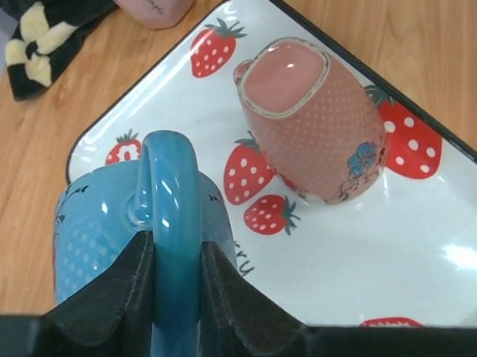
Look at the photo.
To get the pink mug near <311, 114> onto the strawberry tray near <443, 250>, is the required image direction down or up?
Down

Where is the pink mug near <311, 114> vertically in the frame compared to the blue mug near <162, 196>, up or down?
Up

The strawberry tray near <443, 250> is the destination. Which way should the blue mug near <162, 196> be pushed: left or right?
Right

